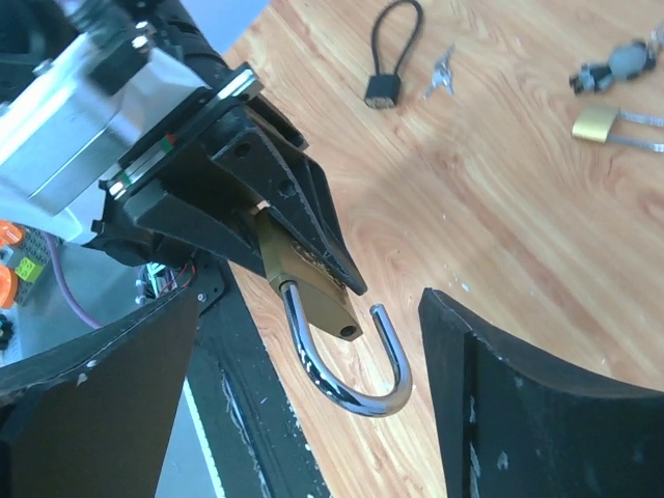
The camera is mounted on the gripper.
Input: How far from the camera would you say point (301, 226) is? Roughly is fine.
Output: ~22 cm
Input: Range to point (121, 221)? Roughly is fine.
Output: ~48 cm
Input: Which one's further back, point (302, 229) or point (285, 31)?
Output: point (285, 31)
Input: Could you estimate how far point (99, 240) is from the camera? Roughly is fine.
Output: ~47 cm
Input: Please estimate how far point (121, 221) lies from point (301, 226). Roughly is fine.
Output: ~34 cm
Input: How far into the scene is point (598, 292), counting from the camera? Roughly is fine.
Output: ~34 cm
